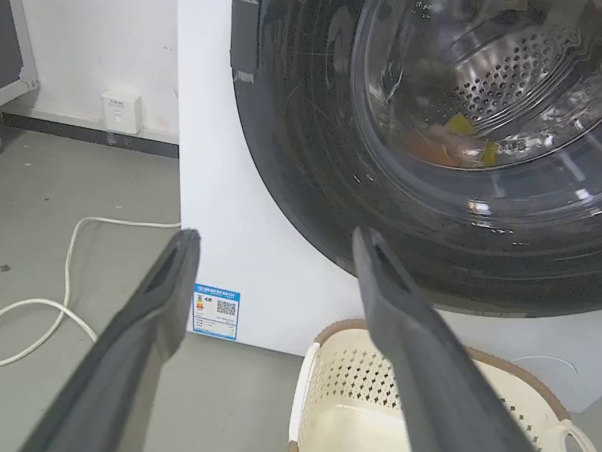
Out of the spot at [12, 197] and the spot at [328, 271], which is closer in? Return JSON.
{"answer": "spot at [328, 271]"}
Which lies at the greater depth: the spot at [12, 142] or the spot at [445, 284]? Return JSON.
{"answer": "spot at [12, 142]"}
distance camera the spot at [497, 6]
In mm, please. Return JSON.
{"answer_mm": 330}
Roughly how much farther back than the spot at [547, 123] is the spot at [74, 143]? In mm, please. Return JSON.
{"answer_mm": 672}
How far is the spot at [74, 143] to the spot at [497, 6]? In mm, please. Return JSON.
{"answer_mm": 1086}
